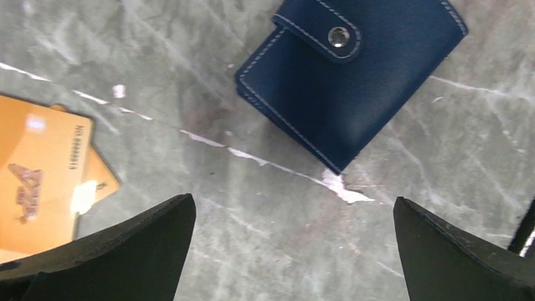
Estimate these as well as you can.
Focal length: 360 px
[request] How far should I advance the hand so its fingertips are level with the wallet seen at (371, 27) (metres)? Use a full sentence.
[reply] The approach depth from the fingertips to the wallet seen at (371, 27) is about 0.087 metres.
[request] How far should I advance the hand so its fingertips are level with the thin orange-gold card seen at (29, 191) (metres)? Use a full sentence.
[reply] The approach depth from the fingertips to the thin orange-gold card seen at (29, 191) is about 0.029 metres.
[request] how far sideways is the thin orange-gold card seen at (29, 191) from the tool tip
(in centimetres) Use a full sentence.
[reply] I need to move sideways to line up with the thin orange-gold card seen at (29, 191), and the move is 14.7 centimetres left.
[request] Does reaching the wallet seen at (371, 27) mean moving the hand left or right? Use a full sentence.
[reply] With the gripper as reference, the wallet seen at (371, 27) sits to the right.
